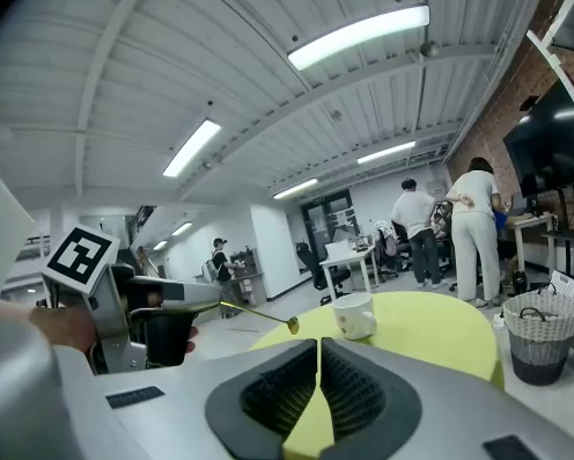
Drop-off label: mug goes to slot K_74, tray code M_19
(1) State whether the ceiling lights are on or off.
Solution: On
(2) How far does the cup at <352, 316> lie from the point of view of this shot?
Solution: About 0.4 m from the camera.
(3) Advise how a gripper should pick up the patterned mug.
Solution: Grip it gently around its sides or by its handle and keep it upright in case there is liquid inside.
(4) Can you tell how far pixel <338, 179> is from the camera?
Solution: Looks like 5.2 m.
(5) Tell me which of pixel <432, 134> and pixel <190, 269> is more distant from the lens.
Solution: Pixel <190, 269> lies farther out.
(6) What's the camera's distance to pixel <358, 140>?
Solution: I'd estimate 3.7 m.
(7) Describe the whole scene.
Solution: A gripper faces a round yellow-green table with a patterned white mug on it, while another hand-held gripper on the left holds a thin gold-coloured utensil. Behind them is a large workspace with a white corrugated ceiling, long lights, desks and office chairs. Two people stand with their backs turned near a brick wall on the right, and another person with a backpack stands farther back on the left.
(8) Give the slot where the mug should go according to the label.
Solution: K_74
